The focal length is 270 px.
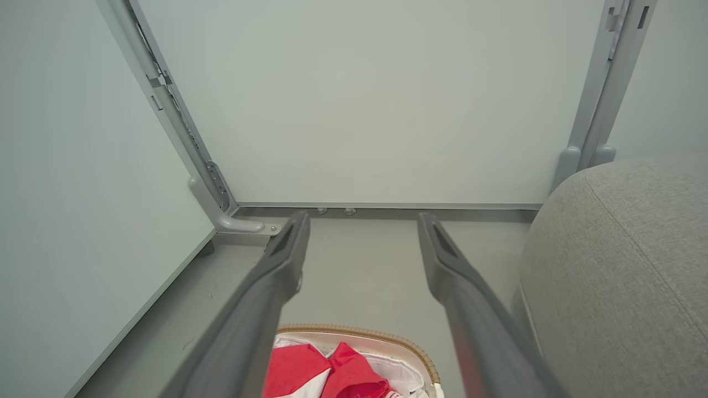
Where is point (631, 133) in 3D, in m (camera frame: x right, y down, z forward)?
(0.544, -0.125, 0.504)

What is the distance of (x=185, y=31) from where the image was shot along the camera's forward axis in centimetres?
57.9

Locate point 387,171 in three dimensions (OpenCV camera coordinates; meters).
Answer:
(0.084, -0.066, 0.680)

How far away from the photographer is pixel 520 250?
0.618m

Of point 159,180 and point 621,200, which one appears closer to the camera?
point 621,200

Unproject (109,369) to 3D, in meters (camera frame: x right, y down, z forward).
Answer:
(-0.517, 0.364, 0.537)

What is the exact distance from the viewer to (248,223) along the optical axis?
0.743m

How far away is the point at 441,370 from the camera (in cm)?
44.5

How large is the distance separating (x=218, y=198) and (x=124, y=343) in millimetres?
419

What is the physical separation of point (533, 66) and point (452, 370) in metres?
0.556

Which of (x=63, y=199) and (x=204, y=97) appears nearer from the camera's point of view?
(x=63, y=199)

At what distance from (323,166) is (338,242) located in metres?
0.214

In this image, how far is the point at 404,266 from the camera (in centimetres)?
63.7

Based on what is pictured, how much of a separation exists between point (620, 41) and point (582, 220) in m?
0.383

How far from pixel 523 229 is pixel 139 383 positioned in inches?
35.98

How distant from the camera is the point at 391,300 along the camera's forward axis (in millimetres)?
569

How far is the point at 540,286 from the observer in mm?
358

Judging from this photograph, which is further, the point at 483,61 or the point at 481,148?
the point at 481,148

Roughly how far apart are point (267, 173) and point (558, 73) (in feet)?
2.305

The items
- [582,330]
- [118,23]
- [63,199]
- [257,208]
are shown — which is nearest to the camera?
[582,330]

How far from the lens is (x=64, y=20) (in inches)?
16.49

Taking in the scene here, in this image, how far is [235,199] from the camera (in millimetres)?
856

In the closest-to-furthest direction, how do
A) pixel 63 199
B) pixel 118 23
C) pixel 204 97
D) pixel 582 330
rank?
pixel 582 330, pixel 63 199, pixel 118 23, pixel 204 97
